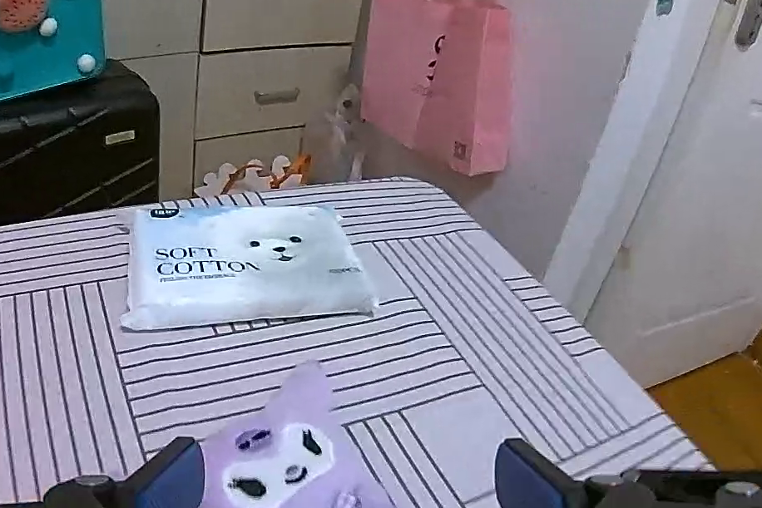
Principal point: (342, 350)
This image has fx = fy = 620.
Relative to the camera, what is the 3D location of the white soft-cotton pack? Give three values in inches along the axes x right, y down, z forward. (-3.0, -0.8, 13.3)
